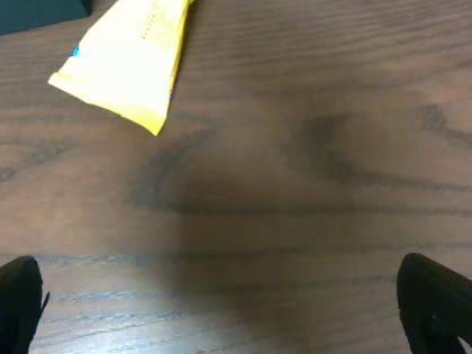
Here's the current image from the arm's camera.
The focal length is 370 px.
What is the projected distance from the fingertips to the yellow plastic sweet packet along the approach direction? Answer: 0.131 meters or so.
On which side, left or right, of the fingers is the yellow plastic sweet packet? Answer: Hmm, left.
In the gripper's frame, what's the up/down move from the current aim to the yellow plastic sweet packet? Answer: The yellow plastic sweet packet is 0.026 meters up.
